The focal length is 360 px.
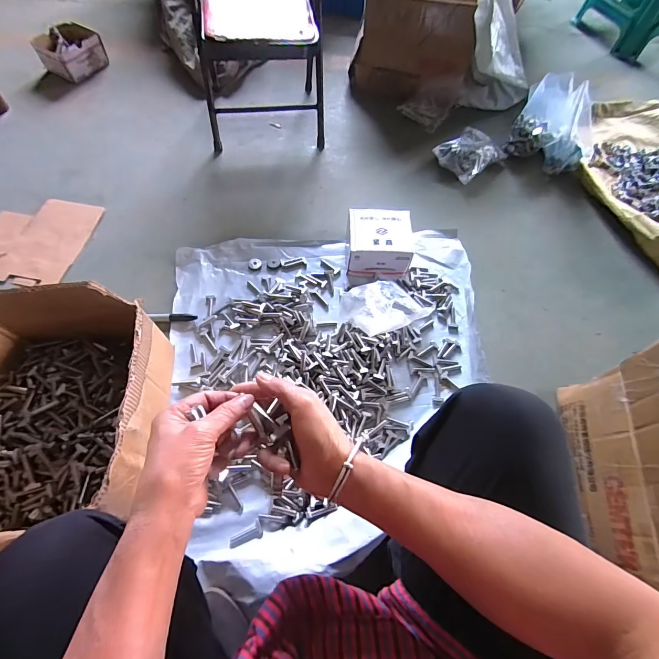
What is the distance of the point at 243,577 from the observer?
0.534 m

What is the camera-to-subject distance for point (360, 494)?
0.939 ft

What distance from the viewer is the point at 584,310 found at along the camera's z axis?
2.749 feet

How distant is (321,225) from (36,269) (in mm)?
693

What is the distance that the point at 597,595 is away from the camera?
226 millimetres

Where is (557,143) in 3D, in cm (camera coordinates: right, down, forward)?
(66.1, -53.8, 102.8)

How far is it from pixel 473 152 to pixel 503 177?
5.12 inches

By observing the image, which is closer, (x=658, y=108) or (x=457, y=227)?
(x=457, y=227)

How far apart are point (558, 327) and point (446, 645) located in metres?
0.743

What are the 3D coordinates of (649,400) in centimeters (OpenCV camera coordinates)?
(46.3, 10.2, 51.4)

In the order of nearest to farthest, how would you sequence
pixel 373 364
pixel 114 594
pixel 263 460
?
pixel 114 594, pixel 263 460, pixel 373 364

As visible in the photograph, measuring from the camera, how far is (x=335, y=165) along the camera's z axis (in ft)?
3.457

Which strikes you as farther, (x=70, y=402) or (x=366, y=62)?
(x=366, y=62)

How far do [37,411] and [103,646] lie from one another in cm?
49.0

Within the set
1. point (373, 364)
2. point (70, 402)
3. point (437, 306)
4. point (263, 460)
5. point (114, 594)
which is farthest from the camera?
point (437, 306)

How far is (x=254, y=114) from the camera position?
1.136 metres

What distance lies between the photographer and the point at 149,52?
1330 millimetres

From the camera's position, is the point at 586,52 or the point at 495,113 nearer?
the point at 495,113

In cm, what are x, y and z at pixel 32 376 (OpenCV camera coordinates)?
(-51.1, 8.1, 61.2)

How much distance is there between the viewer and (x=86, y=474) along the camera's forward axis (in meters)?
0.559

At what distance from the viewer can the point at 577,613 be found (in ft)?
0.747

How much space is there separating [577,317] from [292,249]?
27.54 inches

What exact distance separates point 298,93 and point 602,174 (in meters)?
0.991
